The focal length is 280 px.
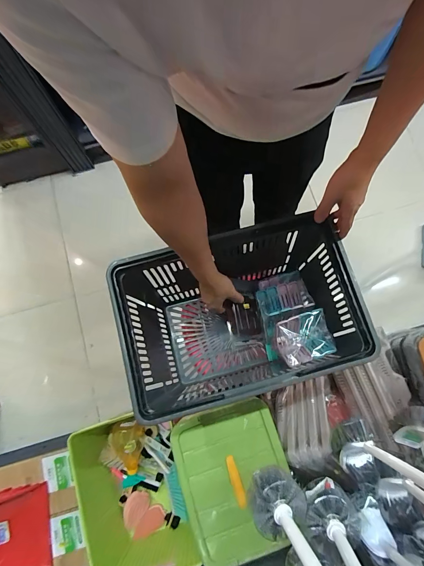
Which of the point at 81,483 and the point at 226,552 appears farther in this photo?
the point at 81,483

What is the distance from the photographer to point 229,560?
2.016ft

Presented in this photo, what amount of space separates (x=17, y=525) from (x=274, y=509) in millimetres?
980

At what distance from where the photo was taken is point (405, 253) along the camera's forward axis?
54.26 inches

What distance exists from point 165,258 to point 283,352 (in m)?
0.329

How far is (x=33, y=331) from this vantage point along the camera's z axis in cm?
136.3

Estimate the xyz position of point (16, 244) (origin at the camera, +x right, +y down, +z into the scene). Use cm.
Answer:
(-91.9, -16.5, 145.4)

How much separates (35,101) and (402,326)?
1778 millimetres

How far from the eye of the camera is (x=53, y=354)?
1392mm

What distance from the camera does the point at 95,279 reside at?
1417 millimetres

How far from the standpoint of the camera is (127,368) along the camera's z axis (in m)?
0.524

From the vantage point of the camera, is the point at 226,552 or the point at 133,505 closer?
the point at 226,552

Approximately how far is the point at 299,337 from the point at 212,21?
0.524 metres

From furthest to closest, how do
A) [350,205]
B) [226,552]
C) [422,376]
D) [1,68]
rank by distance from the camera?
[1,68] → [422,376] → [226,552] → [350,205]

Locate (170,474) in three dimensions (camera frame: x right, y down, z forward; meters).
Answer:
(-0.128, 0.598, 0.836)

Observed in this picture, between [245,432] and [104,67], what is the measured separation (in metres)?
0.756

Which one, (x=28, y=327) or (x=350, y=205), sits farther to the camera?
(x=28, y=327)

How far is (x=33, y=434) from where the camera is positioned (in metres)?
1.208

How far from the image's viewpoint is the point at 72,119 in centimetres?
137.3

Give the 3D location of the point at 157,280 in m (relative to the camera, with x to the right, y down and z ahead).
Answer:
(-0.123, 0.001, 0.669)

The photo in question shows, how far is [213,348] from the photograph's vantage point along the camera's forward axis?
76.9cm

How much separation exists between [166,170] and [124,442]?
0.847 metres

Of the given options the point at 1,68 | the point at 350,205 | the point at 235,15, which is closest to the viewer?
the point at 235,15
